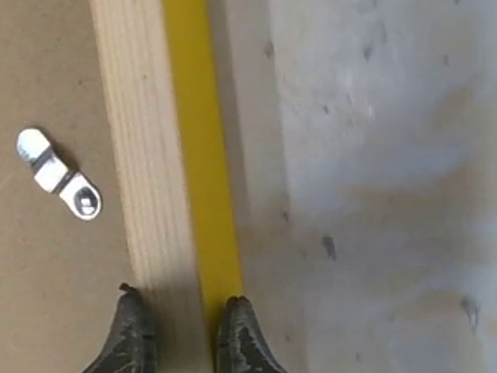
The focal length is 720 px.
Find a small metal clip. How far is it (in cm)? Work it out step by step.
Location: (58, 178)
Opposite edges: (18, 135), (94, 216)
Size in pixels = sqrt((94 - 18)^2 + (216 - 135)^2) = 111 px
Actual size: about 2.5 cm
Distance = focal length * actual size / size in pixels = 720 * 2.5 / 111 = 16.2 cm
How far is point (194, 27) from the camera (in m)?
0.140
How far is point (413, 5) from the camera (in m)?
0.130
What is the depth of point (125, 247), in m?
0.161
